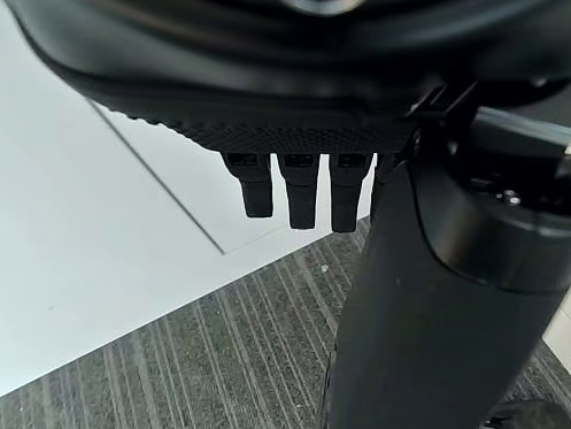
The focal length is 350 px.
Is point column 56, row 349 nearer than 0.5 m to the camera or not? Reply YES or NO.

NO

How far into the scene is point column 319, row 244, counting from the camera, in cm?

It's 61.0 cm away.

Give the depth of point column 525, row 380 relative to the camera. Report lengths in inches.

Estimated at 17.6 in.

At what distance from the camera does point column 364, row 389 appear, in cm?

Approximately 8.7 cm.

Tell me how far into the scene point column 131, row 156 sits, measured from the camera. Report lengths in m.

I'd estimate 0.359 m.

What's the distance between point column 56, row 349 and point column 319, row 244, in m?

They're about 0.457 m apart.

